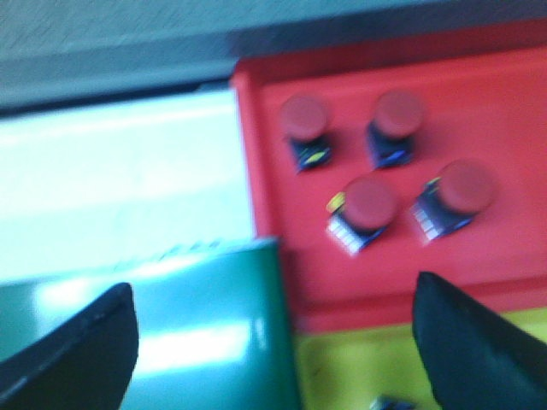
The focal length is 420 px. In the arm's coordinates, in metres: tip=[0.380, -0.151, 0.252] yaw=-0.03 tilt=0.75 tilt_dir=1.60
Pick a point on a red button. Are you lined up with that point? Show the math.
Red button: pixel (371, 200)
Going straight down, the gripper lands at: (294, 342)
Error right in the picture ~ 0.055 m
Error up in the picture ~ 0.089 m
Picture right, in the arm's axes = (cos(yaw), sin(yaw)) = (cos(-0.03), sin(-0.03)) = (1.000, -0.030)
Picture up, in the arm's axes = (-sin(yaw), cos(yaw)) = (0.030, 1.000)
Move = error right * picture right + error up * picture up = 0.055 * (1.000, -0.030) + 0.089 * (0.030, 1.000) = (0.058, 0.087) m
Goal = tip + move = (0.380, -0.151) + (0.058, 0.087) = (0.438, -0.064) m
Distance to move = sqrt(0.058**2 + 0.087**2) = 0.105 m
Lined up (within 0.02 m)? 0.105 >= 0.02, so no
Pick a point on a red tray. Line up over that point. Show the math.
Red tray: pixel (487, 100)
Going straight down, the gripper lands at: (294, 342)
Error right in the picture ~ 0.181 m
Error up in the picture ~ 0.209 m
Picture right, in the arm's axes = (cos(yaw), sin(yaw)) = (cos(-0.03), sin(-0.03)) = (1.000, -0.030)
Picture up, in the arm's axes = (-sin(yaw), cos(yaw)) = (0.030, 1.000)
Move = error right * picture right + error up * picture up = 0.181 * (1.000, -0.030) + 0.209 * (0.030, 1.000) = (0.187, 0.204) m
Goal = tip + move = (0.380, -0.151) + (0.187, 0.204) = (0.567, 0.053) m
Distance to move = sqrt(0.187**2 + 0.204**2) = 0.277 m
Lined up before the move (within 0.02 m)? 0.277 >= 0.02, so no
